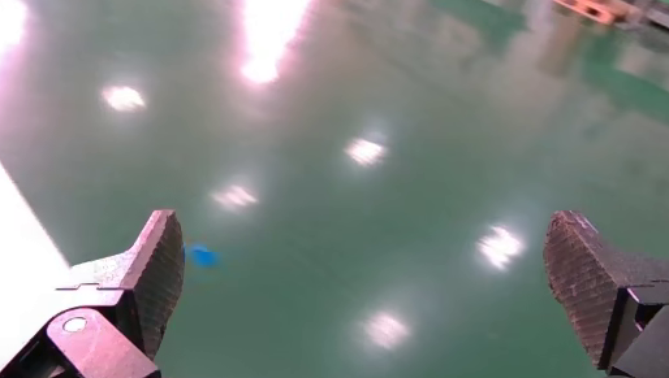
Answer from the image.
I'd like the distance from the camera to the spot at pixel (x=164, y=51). 272.5 cm.
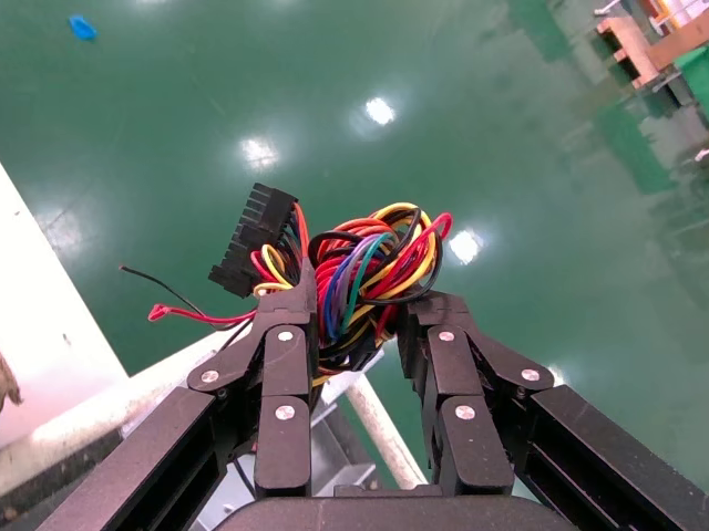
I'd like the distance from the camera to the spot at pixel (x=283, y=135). 184.3 cm.
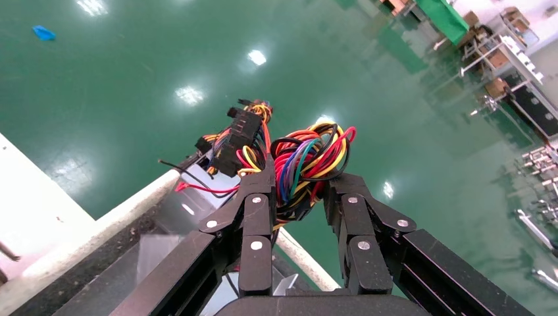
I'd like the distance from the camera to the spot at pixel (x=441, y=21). 509.5 cm.
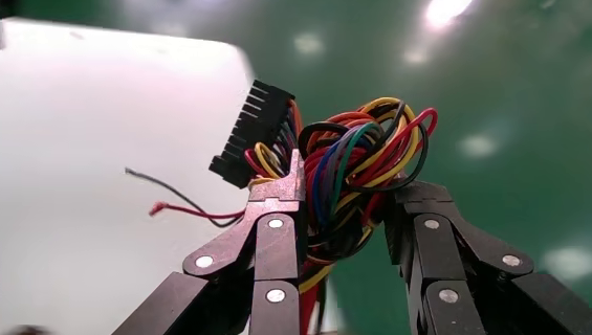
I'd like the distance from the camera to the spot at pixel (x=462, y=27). 316.5 cm.
